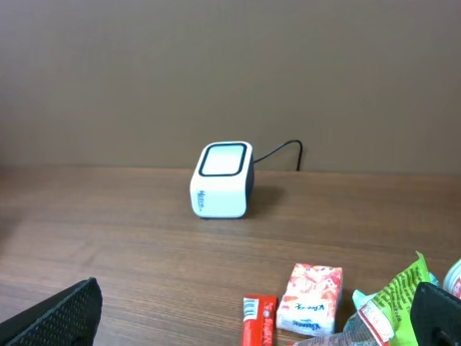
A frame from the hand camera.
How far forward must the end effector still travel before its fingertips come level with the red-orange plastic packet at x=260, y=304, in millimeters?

172 mm

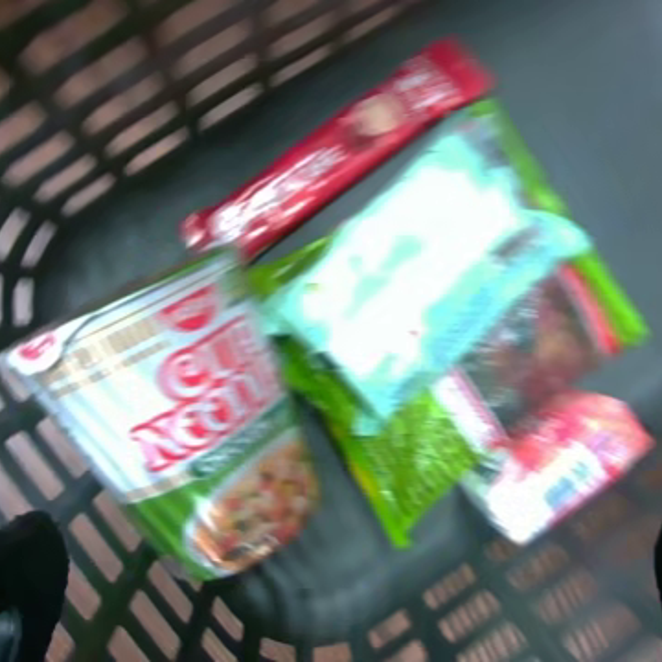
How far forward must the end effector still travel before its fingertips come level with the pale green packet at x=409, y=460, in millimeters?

146 mm

